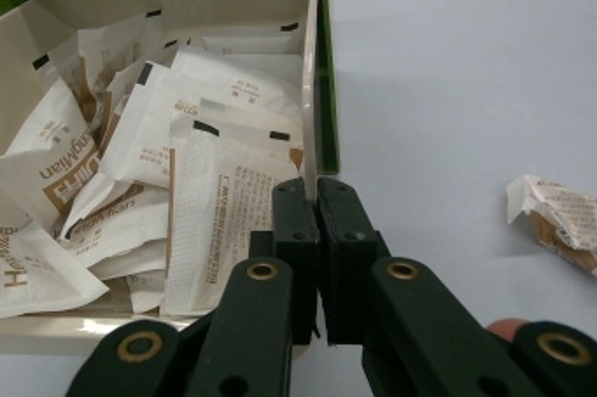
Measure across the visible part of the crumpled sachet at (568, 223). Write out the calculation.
True size ≈ 2.7 cm
Edge pixels: (553, 249), (587, 194)
Size in pixels = √((587 − 553)² + (249 − 194)²) = 65 px
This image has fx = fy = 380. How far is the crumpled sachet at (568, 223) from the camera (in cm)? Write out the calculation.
Distance = focal length × true size / size in pixels = 380 × 2.7 / 65 = 15.8 cm
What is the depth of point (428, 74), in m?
0.283
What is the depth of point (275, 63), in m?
0.184
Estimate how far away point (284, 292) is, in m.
0.063
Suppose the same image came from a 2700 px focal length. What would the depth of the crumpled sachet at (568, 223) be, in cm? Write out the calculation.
Distance = focal length × true size / size in pixels = 2700 × 2.7 / 65 = 112.2 cm
